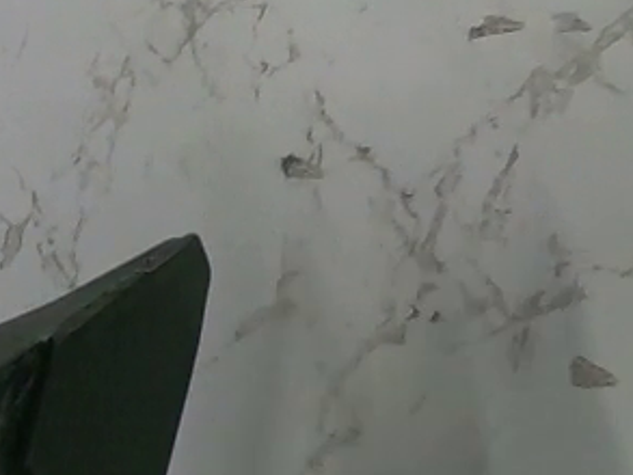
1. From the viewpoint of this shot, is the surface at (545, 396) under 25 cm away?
Yep
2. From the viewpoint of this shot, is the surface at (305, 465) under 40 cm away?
Yep
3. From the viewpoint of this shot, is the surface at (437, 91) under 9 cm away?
Nope
